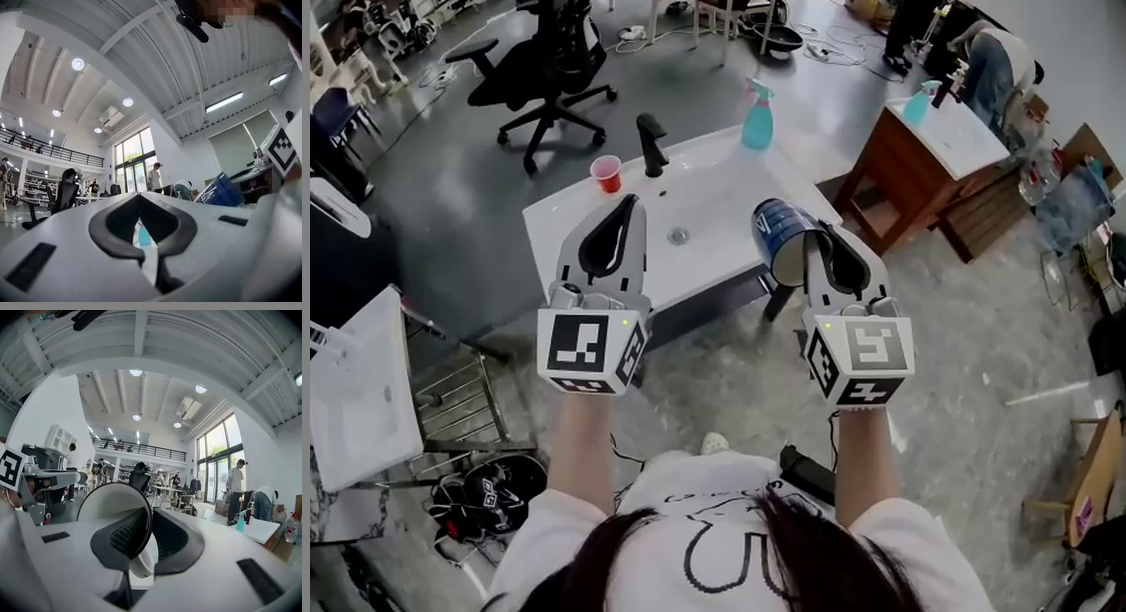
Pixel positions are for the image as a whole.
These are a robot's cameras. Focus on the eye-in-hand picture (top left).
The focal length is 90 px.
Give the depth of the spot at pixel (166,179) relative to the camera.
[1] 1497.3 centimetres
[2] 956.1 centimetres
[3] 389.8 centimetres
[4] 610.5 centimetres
[3]
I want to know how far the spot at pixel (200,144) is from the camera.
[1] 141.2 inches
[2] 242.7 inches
[1]
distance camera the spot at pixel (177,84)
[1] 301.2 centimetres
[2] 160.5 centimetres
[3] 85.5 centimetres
[2]
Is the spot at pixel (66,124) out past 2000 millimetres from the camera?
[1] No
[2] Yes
[2]
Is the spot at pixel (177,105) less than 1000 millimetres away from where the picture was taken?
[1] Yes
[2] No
[2]
